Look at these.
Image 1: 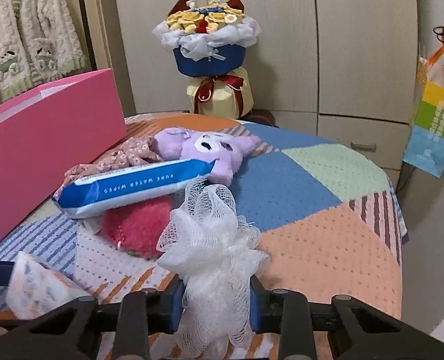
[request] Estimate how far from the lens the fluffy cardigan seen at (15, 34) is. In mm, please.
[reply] I'd estimate 789 millimetres.
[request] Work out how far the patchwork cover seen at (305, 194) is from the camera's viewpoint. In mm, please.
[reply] Depth: 264 millimetres.
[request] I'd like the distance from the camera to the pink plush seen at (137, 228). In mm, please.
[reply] Depth: 193 millimetres.
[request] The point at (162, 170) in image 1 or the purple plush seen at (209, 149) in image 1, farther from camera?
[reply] The purple plush seen at (209, 149) in image 1 is further away.
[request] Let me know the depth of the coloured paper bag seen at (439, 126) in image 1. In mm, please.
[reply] I'd say 441 millimetres.
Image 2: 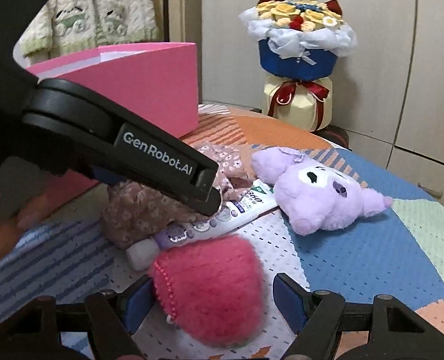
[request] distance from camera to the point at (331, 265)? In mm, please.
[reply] 177 millimetres or so.
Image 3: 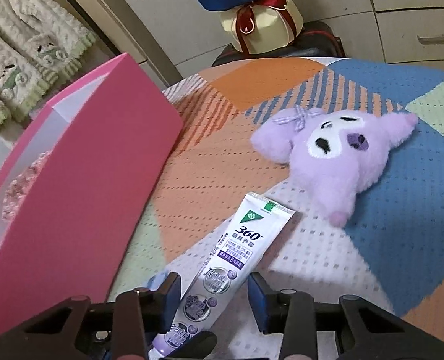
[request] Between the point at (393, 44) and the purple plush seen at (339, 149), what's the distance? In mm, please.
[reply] Roughly 813 millimetres.
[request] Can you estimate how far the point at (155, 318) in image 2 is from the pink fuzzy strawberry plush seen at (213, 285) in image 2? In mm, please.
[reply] Roughly 51 millimetres in a straight line.
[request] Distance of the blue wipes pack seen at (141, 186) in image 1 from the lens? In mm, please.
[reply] Somewhere near 194 millimetres.
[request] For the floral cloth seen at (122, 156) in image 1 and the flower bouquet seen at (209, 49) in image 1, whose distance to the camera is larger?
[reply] It would be the flower bouquet.
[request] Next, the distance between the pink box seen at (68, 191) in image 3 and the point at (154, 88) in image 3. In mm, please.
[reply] Roughly 145 millimetres in a straight line.
